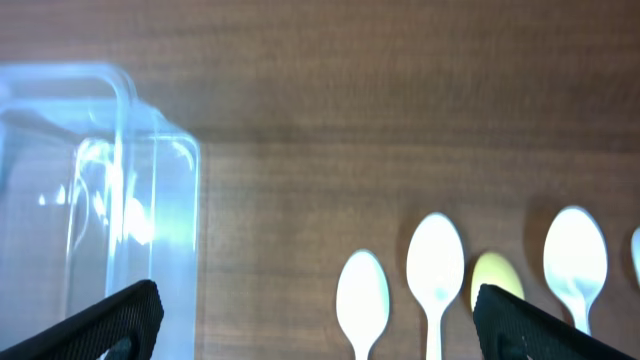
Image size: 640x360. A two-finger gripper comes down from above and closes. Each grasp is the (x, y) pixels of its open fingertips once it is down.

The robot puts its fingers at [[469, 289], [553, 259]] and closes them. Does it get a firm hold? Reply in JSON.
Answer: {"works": false, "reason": "finger_hits_object"}

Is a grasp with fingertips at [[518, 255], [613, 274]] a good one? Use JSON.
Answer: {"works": true}

